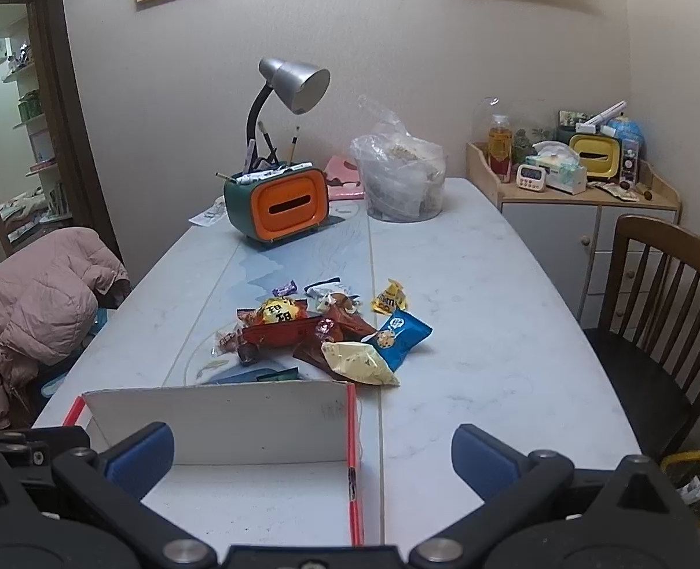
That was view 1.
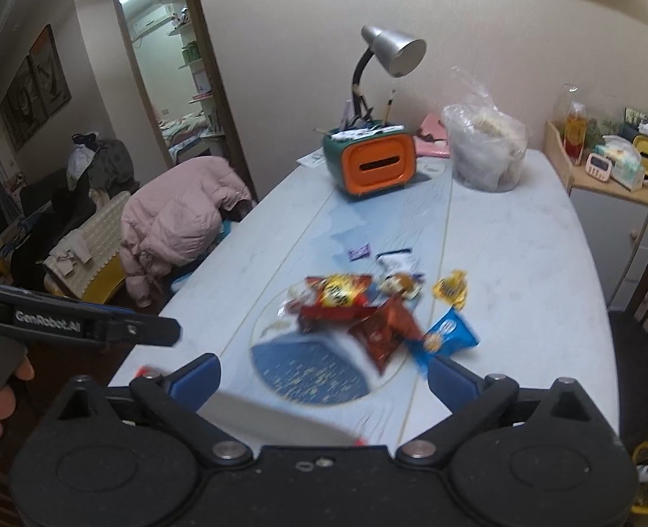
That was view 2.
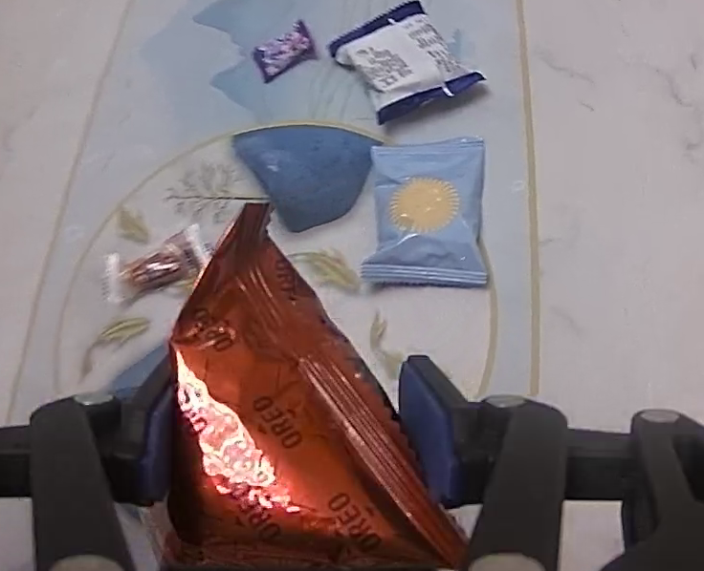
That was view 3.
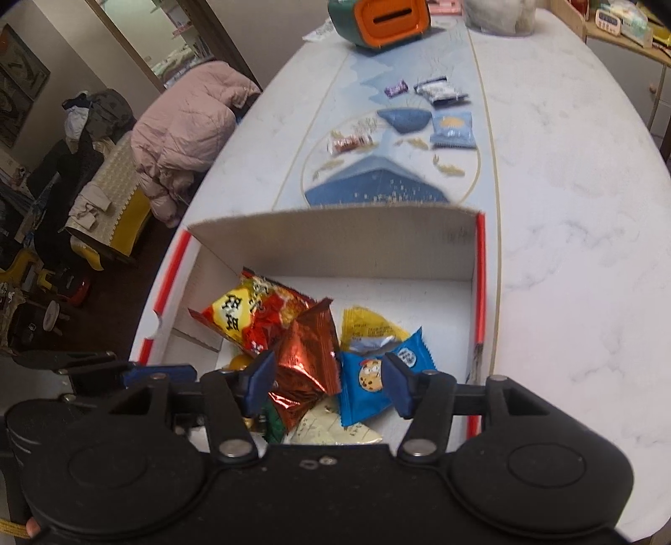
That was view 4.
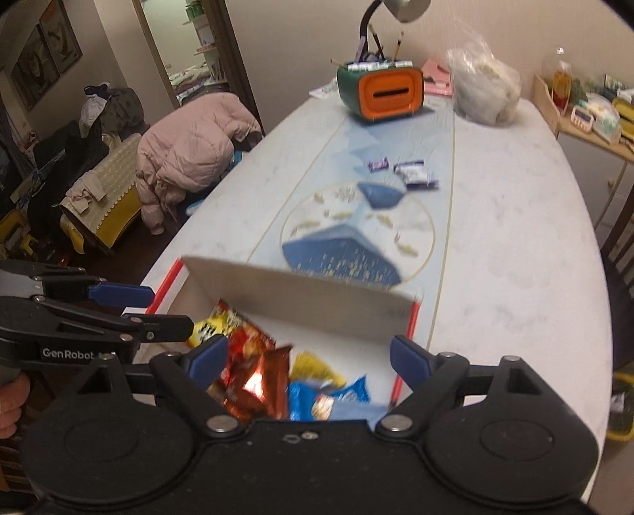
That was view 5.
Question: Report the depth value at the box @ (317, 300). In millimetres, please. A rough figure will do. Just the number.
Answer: 314

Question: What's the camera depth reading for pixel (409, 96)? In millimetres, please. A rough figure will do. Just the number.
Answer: 630

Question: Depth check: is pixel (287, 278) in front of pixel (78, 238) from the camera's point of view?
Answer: Yes

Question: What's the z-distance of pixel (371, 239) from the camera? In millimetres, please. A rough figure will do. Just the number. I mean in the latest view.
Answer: 448

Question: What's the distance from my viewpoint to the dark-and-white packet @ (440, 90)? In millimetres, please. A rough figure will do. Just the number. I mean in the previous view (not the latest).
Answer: 399

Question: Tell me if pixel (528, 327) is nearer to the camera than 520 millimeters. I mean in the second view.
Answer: Yes

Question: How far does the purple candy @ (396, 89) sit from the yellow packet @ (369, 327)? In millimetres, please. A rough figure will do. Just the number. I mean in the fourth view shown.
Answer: 426

